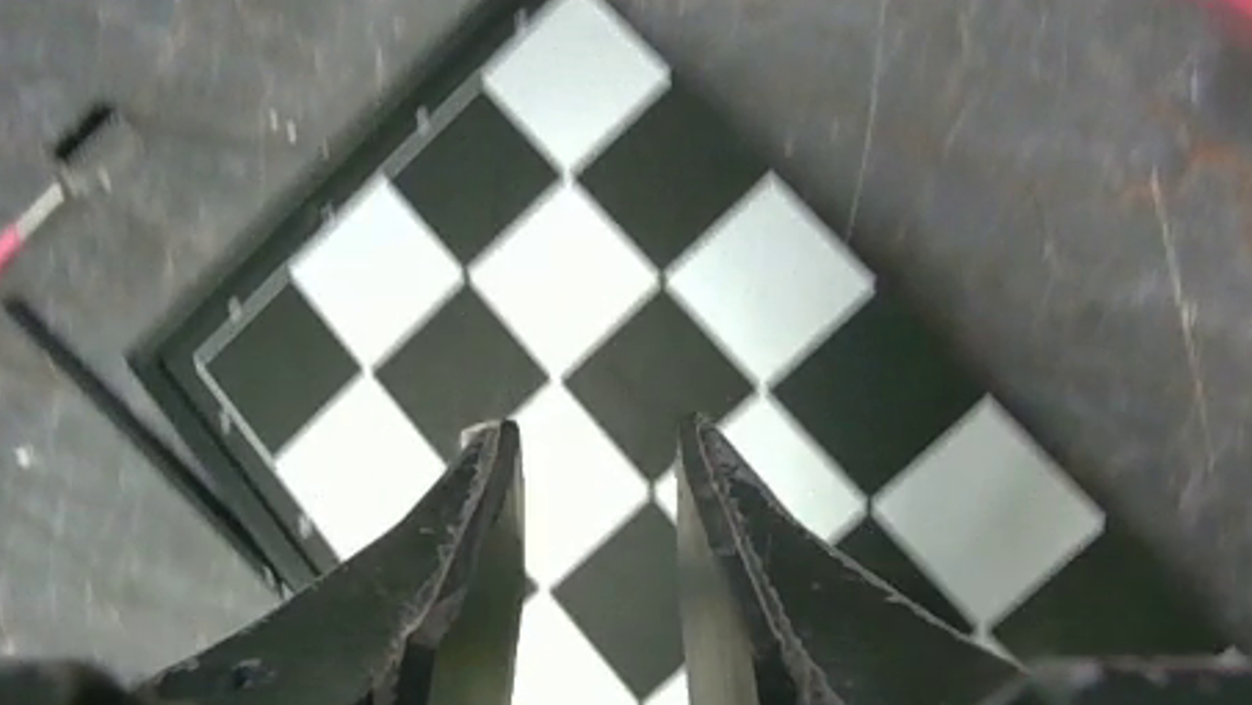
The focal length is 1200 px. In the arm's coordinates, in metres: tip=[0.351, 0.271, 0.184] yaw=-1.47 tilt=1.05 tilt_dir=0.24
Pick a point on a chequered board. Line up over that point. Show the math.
Chequered board: at (570, 277)
Where the gripper would land: (758, 474)
Gap right in the image: about -0.041 m
Gap up in the image: about 0.046 m
Image right, in the arm's axes = (cos(yaw), sin(yaw)) = (cos(-1.47), sin(-1.47)) = (0.101, -0.995)
Image up, in the arm's axes = (-sin(yaw), cos(yaw)) = (0.995, 0.101)
Move = gap right * image right + gap up * image up = -0.041 * (0.101, -0.995) + 0.046 * (0.995, 0.101) = (0.042, 0.045) m
New position = tip + move = (0.351, 0.271) + (0.042, 0.045) = (0.393, 0.316) m
Distance to move = sqrt(0.042^2 + 0.045^2) = 0.062 m
Lined up before moving (within 0.02 m)? 0.062 >= 0.02, so no
